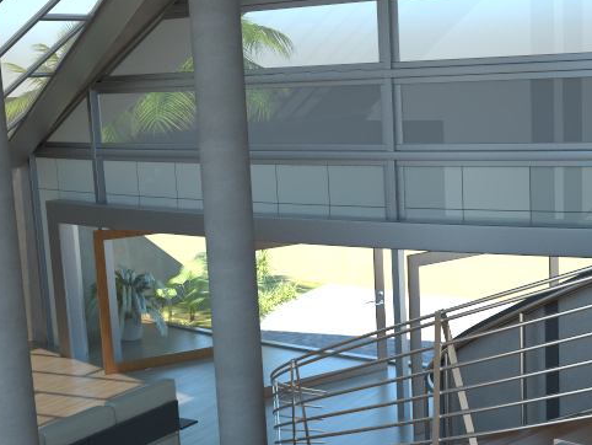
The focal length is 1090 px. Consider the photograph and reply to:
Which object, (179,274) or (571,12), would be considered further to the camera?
(179,274)

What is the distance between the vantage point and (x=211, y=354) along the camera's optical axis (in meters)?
15.5

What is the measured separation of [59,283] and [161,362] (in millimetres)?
1944

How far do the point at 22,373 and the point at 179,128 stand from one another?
25.0 ft

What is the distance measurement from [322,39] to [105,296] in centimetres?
483

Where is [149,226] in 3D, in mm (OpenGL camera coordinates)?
(-1879, -60, -14086)

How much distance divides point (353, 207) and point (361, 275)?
1842 millimetres

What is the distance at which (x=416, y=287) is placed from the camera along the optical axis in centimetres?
1149

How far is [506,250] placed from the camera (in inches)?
435

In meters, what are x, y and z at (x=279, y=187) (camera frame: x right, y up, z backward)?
(-0.19, 0.41, -12.94)

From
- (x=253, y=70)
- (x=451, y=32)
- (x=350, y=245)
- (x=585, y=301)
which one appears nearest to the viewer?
(x=585, y=301)

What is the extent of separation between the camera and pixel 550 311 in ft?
20.7

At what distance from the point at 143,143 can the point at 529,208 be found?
5.54 m

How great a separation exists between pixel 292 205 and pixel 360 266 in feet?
5.17

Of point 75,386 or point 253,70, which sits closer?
point 253,70

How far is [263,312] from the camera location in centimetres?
1324

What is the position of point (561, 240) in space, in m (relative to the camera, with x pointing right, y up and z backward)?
(2.64, -0.18, -10.73)

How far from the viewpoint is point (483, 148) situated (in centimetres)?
1131

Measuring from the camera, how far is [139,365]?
15016mm

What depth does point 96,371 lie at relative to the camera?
49.3ft

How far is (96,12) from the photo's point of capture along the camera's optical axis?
12.7 meters

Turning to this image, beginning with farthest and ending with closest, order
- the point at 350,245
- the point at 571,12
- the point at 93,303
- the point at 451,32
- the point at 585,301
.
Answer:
1. the point at 93,303
2. the point at 350,245
3. the point at 451,32
4. the point at 571,12
5. the point at 585,301

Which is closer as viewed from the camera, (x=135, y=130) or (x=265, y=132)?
(x=265, y=132)
